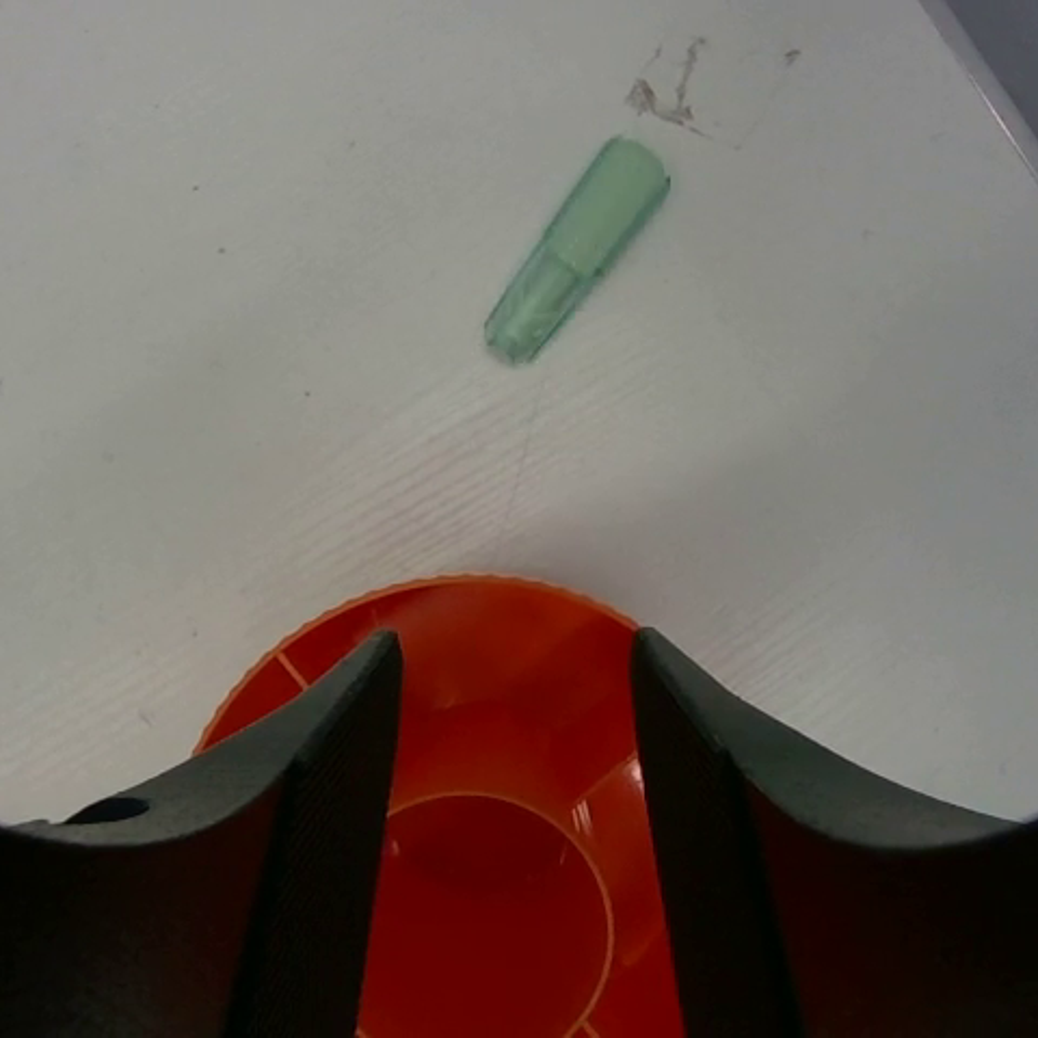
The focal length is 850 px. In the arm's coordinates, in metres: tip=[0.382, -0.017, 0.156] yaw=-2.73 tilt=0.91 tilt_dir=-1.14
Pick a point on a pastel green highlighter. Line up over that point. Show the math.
Pastel green highlighter: pixel (623, 184)
Spot straight below the gripper: (523, 613)
Error right in the picture ≈ 0.033 m
Error up in the picture ≈ 0.146 m
Picture right, in the arm's axes = (cos(yaw), sin(yaw)) = (cos(-2.73), sin(-2.73)) = (-0.916, -0.400)
Picture up, in the arm's axes = (-sin(yaw), cos(yaw)) = (0.400, -0.916)
Move = error right * picture right + error up * picture up = 0.033 * (-0.916, -0.400) + 0.146 * (0.400, -0.916) = (0.028, -0.147) m
Goal = tip + move = (0.382, -0.017) + (0.028, -0.147) = (0.410, -0.164) m
Distance to move = sqrt(0.028^2 + (-0.147)^2) = 0.150 m
Lined up already (within 0.02 m)? 0.150 >= 0.02, so no
